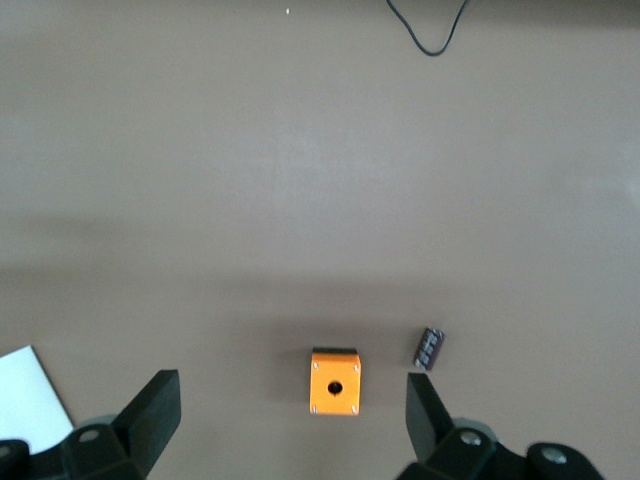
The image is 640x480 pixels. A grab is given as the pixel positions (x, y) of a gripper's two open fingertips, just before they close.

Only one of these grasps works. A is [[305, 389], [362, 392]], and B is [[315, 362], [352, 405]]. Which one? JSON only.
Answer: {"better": "A", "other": "finger_hits_object"}

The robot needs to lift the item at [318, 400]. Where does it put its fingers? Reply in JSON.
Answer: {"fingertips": [[304, 378], [363, 379]]}

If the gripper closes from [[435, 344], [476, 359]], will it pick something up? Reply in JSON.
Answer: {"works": false, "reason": "finger_hits_object"}

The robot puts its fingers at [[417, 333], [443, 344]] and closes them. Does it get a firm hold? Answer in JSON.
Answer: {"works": true}

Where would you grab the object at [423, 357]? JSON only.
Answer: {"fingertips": [[409, 333], [449, 349]]}

